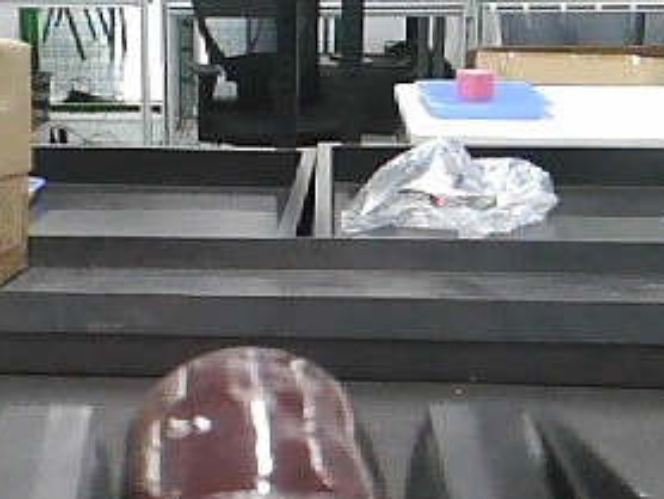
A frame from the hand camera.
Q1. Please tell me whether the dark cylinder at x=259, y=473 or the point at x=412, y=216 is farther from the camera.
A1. point at x=412, y=216

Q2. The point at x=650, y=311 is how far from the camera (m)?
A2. 0.97

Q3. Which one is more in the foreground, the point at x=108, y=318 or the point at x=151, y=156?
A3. point at x=108, y=318

